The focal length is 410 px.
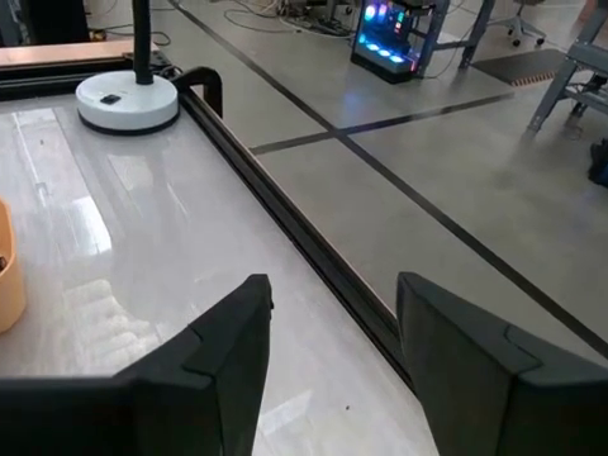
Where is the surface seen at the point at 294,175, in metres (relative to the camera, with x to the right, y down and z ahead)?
(-0.047, -0.250, 1.957)

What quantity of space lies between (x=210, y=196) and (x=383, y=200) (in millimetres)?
1544

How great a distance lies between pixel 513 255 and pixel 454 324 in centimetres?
190.3

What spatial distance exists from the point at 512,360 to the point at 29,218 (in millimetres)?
430

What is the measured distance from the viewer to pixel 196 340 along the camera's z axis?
0.068 metres

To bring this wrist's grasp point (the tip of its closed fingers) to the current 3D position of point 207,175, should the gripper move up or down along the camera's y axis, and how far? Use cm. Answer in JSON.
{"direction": "up", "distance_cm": 7.8}

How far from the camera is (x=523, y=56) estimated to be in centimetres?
389.4

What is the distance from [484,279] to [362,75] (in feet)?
6.485

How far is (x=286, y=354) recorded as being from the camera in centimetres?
31.2

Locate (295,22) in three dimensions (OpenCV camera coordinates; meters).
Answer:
(-0.080, -1.948, 3.862)

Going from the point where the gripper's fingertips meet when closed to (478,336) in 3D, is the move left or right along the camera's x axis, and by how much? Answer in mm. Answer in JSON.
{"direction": "right", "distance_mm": 22}

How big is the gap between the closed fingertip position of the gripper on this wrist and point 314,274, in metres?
0.268

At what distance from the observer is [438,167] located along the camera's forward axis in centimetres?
221.4

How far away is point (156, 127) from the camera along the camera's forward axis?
524 millimetres

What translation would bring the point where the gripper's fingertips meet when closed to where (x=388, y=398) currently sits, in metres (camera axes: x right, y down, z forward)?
(0.053, 0.105, 0.187)

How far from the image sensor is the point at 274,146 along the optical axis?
6.985ft

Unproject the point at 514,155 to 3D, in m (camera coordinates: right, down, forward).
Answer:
(1.253, -0.433, 2.458)

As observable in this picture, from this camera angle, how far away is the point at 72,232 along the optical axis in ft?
1.223

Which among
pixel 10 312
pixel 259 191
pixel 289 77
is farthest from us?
pixel 289 77

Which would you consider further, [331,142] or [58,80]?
[331,142]

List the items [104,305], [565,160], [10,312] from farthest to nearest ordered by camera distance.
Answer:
[565,160] → [104,305] → [10,312]

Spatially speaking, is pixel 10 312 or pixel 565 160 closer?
pixel 10 312

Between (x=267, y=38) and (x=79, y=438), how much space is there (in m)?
3.768

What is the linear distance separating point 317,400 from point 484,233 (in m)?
1.752

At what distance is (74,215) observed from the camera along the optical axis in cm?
38.9

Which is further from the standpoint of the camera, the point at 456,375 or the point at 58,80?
the point at 58,80

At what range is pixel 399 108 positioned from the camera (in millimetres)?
2716
